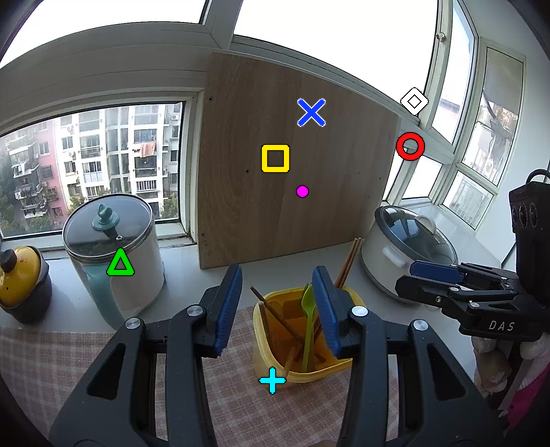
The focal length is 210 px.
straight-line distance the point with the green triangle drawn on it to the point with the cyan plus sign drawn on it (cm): 24.6
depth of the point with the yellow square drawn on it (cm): 38.7
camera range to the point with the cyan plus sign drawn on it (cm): 20.5
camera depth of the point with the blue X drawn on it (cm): 37.7
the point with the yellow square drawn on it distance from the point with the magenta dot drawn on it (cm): 10.5
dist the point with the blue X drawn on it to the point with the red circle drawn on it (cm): 63.9
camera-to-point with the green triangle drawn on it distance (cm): 21.8
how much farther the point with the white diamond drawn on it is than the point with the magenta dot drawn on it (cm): 21.0
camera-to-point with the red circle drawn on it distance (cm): 74.7
